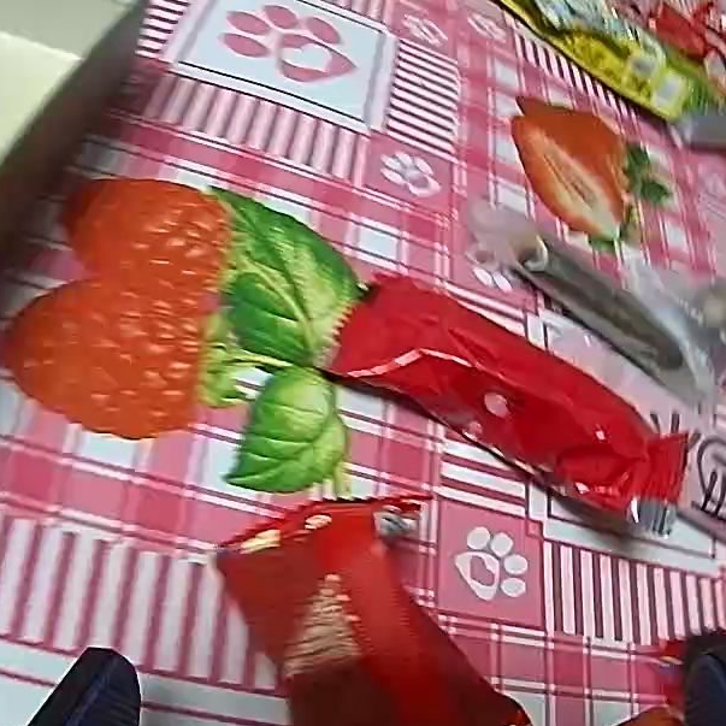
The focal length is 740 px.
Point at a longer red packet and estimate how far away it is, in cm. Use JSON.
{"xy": [490, 391], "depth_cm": 17.2}
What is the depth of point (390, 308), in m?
0.181
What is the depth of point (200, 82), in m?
0.199
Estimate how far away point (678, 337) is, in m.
0.215
